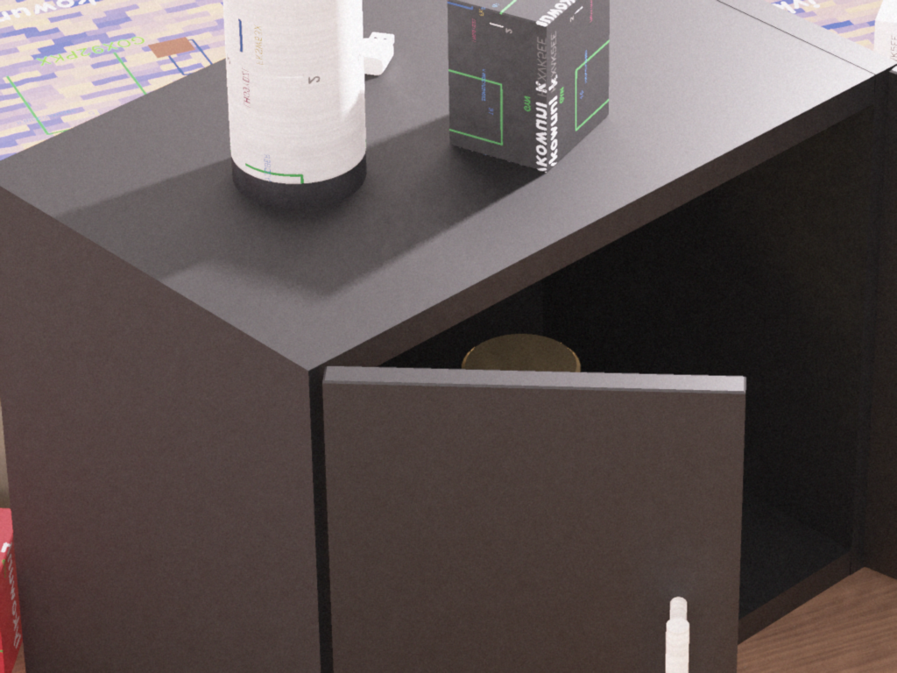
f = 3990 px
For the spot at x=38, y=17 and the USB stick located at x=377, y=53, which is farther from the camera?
spot at x=38, y=17

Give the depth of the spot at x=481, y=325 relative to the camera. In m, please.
2.36

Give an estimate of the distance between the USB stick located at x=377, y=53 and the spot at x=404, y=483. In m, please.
0.30

